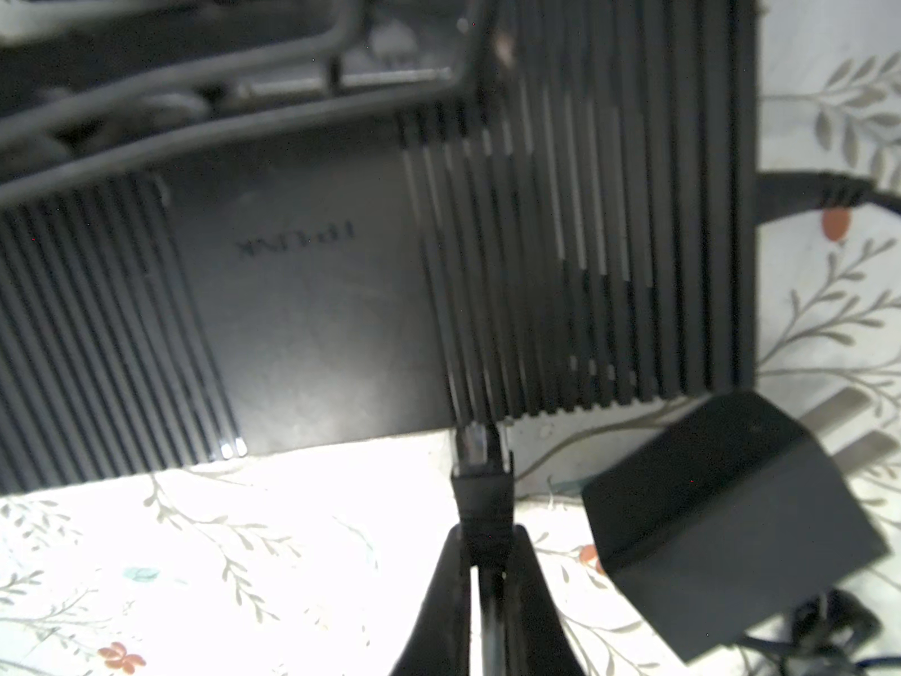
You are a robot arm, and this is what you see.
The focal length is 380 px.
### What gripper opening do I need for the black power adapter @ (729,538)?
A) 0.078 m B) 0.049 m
B

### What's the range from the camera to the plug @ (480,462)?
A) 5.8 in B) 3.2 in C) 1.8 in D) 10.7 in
B

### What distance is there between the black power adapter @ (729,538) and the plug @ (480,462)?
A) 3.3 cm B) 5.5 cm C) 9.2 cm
B

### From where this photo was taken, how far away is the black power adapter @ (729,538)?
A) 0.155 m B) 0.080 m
B

